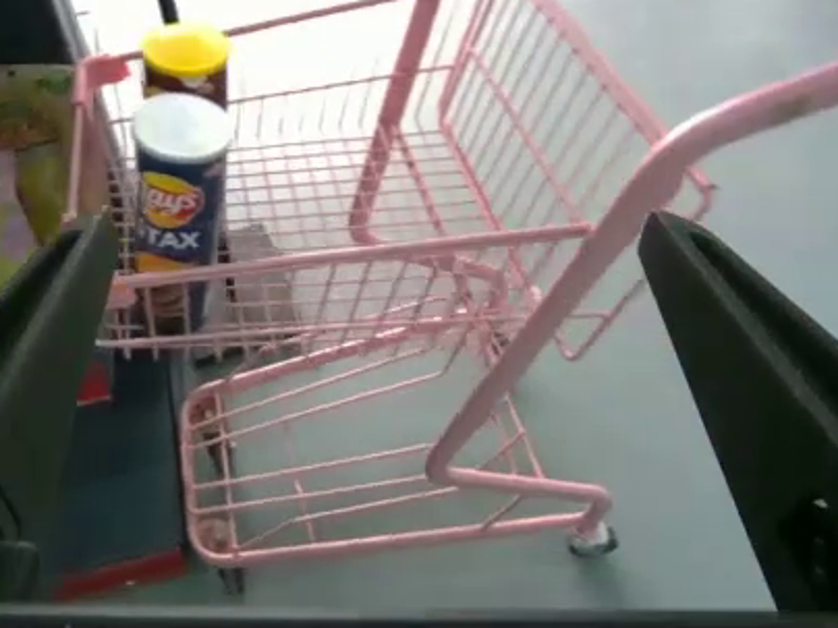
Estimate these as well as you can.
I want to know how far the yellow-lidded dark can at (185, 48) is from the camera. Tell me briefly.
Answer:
513 mm or so.
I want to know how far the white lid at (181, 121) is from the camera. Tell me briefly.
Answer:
451 mm or so.
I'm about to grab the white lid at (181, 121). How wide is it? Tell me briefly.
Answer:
63 mm, roughly.
